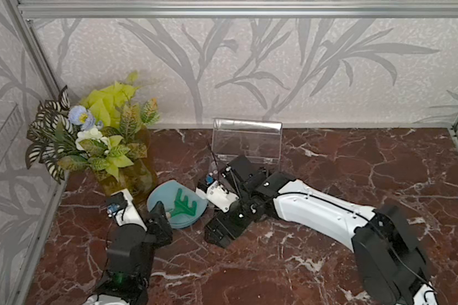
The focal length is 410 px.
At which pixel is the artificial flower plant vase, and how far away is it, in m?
(104, 132), 0.908 m
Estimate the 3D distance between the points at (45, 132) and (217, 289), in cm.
50.9
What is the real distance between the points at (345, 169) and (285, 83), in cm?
29.8
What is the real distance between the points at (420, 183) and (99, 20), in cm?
93.2
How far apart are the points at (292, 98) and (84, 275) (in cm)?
72.9
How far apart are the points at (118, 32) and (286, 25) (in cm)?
42.6
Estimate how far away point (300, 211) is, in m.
0.68
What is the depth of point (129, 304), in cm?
64.6
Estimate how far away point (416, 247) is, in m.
0.61
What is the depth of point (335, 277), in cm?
93.3
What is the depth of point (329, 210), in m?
0.64
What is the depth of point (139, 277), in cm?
70.7
